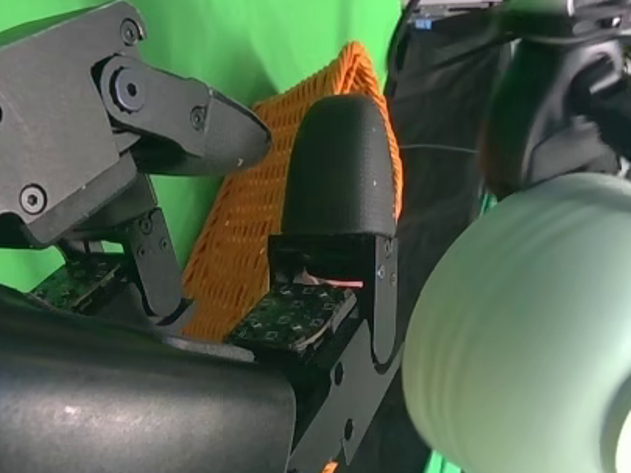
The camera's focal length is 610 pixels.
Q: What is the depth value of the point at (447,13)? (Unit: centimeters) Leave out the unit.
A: 120.6
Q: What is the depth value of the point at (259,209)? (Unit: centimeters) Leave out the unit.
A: 37.6
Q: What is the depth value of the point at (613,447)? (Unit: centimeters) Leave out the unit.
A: 28.2
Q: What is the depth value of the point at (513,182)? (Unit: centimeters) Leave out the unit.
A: 34.6
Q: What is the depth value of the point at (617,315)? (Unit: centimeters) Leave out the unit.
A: 28.3
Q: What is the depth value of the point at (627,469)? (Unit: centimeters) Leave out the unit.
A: 29.1
